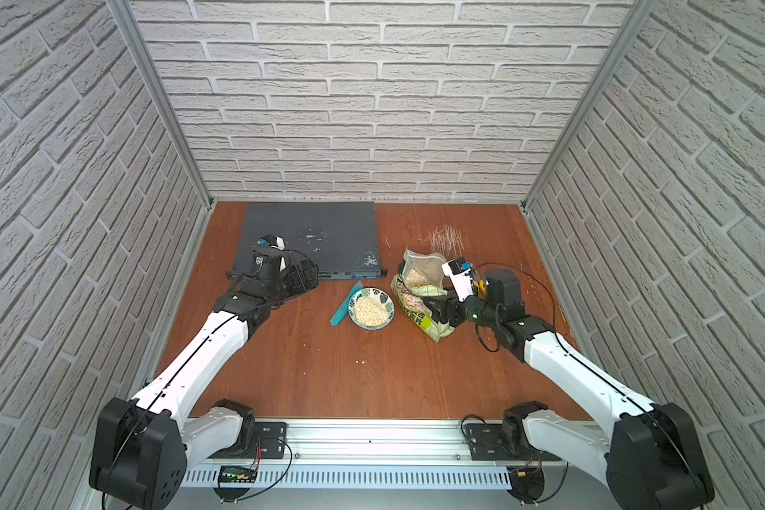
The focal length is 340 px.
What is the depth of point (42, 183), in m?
0.59
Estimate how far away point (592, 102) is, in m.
0.93
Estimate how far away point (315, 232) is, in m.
1.09
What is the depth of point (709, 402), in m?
0.64
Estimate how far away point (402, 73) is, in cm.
90.8
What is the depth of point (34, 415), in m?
0.59
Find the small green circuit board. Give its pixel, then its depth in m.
(227, 473), 0.736 m
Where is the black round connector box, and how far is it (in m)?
(528, 484), 0.713 m
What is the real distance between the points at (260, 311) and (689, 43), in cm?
98.0
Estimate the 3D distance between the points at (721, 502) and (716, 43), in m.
0.84
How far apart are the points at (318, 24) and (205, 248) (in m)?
0.74
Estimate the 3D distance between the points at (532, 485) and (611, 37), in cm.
105.5
